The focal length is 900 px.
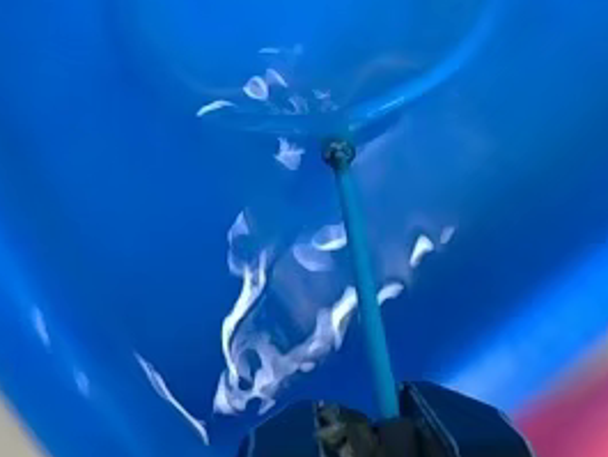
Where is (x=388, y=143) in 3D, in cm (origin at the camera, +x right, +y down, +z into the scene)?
(1.6, -1.5, 17.2)

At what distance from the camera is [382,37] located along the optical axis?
0.176 metres

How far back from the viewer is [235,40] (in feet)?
0.567

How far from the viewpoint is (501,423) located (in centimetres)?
7.5

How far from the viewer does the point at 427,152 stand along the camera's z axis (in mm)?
172

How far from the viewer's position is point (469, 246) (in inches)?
6.58

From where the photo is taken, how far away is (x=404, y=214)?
0.169m

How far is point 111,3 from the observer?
0.563ft

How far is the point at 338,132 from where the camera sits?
0.170 metres

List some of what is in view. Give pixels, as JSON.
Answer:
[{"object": "net", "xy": [365, 274]}]
